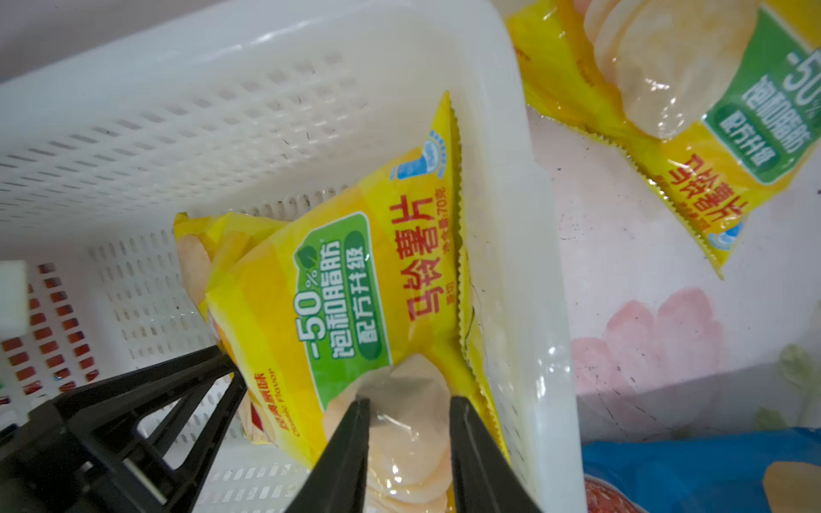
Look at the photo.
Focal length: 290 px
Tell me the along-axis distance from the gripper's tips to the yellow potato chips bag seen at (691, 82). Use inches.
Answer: 2.6 in along the approach axis.
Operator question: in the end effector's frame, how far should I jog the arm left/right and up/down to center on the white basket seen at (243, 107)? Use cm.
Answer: To line the gripper up with the white basket seen at (243, 107) in its own frame, it should move 6.7 cm left and 8.4 cm up.
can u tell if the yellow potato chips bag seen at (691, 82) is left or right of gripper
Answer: Right for the yellow potato chips bag seen at (691, 82).
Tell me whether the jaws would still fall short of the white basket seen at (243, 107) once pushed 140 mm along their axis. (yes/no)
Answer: no
